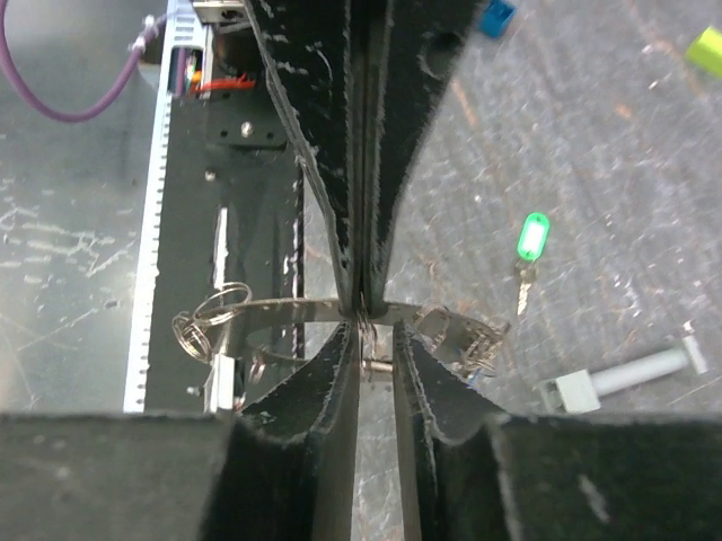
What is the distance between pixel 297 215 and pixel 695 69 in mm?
475

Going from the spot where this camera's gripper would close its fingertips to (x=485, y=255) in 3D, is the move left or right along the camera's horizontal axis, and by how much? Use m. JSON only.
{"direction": "right", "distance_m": 0.108}

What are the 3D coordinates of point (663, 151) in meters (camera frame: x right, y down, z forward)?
(0.314, -0.123, 0.489)

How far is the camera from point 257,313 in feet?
0.532

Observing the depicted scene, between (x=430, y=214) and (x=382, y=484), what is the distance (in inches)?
9.07

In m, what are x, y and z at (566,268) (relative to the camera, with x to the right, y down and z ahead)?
(0.189, -0.002, 0.439)

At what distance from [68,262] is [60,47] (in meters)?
0.208

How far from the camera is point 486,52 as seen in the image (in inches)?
19.80

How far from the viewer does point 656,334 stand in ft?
1.406

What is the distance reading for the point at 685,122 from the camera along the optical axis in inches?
19.79

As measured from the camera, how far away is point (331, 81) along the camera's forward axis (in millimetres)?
98

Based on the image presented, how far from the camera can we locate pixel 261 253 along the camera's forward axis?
41.4 cm

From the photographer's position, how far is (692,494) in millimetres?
30

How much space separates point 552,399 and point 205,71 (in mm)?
426

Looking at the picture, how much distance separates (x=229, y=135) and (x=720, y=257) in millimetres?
480

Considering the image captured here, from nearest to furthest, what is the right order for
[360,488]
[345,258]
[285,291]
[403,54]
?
[403,54]
[345,258]
[360,488]
[285,291]

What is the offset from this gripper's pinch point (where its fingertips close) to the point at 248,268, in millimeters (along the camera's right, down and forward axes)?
(-97, -19, 259)

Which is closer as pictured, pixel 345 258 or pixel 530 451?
pixel 530 451

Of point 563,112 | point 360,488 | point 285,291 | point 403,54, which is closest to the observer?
point 403,54

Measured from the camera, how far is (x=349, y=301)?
14.3 centimetres

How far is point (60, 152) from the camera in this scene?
42.2 centimetres

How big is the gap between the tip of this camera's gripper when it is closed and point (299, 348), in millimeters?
258

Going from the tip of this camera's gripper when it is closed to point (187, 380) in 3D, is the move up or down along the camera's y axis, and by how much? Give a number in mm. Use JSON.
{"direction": "down", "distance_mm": 67}

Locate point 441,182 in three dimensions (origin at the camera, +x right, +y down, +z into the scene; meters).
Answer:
(0.076, -0.083, 0.453)

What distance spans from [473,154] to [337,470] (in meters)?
0.428

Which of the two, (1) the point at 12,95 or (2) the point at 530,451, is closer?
(2) the point at 530,451

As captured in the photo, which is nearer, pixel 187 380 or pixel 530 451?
pixel 530 451
